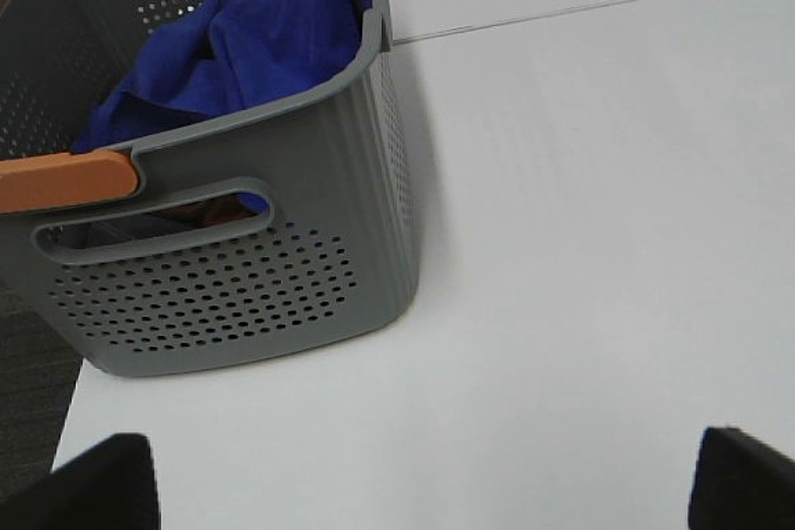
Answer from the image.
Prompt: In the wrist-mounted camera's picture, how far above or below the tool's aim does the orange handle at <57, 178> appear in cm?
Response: up: 1.4 cm

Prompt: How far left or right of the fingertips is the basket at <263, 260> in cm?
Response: left: 8.6 cm

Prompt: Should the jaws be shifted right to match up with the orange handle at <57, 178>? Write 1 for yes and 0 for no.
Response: 0

